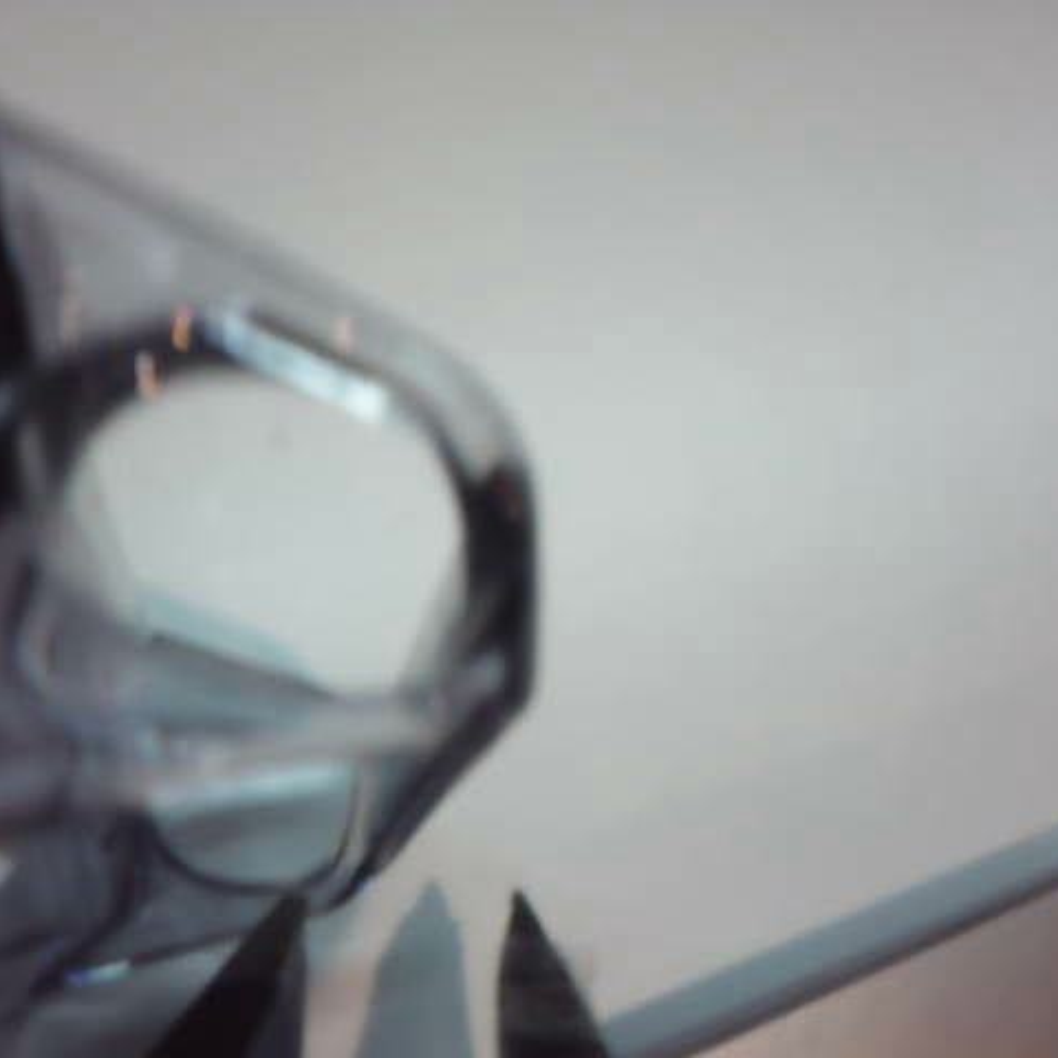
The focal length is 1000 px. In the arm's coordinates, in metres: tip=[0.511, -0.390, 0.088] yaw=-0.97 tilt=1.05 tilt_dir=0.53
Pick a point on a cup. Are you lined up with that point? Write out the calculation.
Cup: at (265, 530)
Going straight down, the gripper lands at: (390, 982)
Error right in the image ≈ -0.025 m
Error up in the image ≈ 0.063 m
Image right, in the arm's axes = (cos(yaw), sin(yaw)) = (cos(-0.97), sin(-0.97)) = (0.565, -0.825)
Image up, in the arm's axes = (-sin(yaw), cos(yaw)) = (0.825, 0.565)
Move = error right × image right + error up × image up = -0.025 × (0.565, -0.825) + 0.063 × (0.825, 0.565) = (0.038, 0.056) m
Target = tip + move = (0.511, -0.390) + (0.038, 0.056) = (0.549, -0.334) m
Length of the move = √(0.038² + 0.056²) = 0.068 m
Lined up (within 0.02 m)? 0.068 ≥ 0.02, so no
